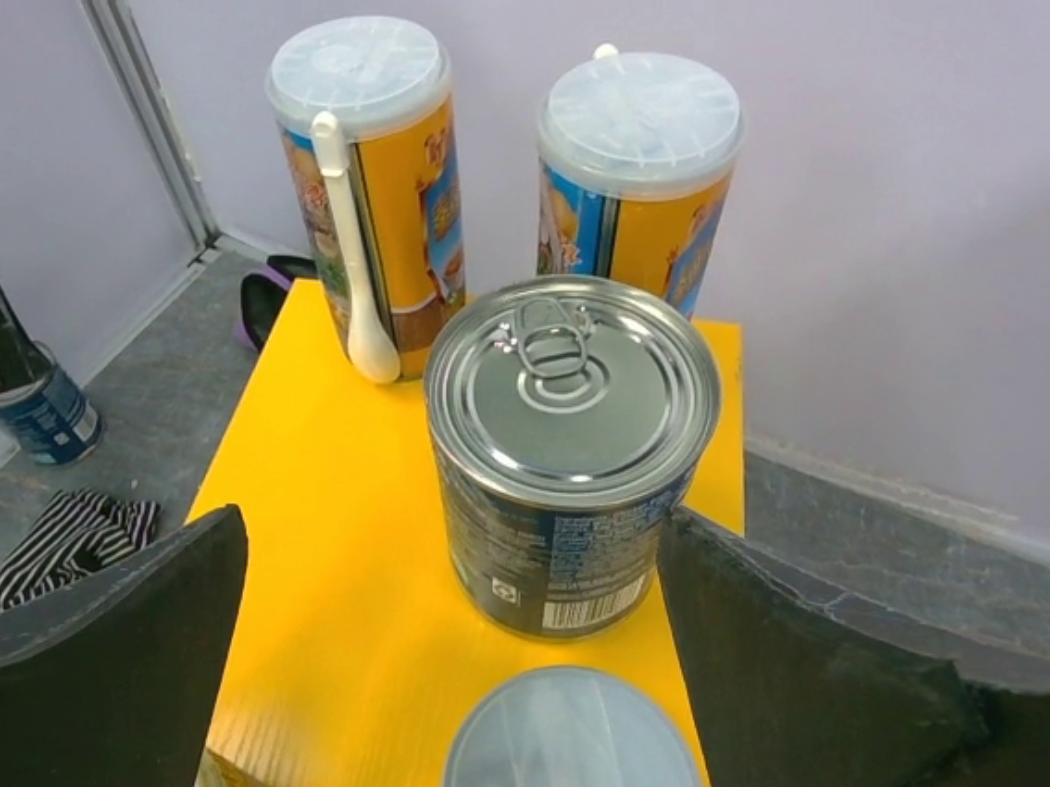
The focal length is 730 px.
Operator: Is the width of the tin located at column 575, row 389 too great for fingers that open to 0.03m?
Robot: yes
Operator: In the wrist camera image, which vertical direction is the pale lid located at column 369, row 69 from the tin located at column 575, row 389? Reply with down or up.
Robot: up
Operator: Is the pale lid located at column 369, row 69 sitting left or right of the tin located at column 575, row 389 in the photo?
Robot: left
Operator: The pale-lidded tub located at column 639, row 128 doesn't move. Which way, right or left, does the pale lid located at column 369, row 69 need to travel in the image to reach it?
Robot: right
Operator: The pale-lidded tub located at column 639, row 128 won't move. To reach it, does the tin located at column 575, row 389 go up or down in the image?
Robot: up
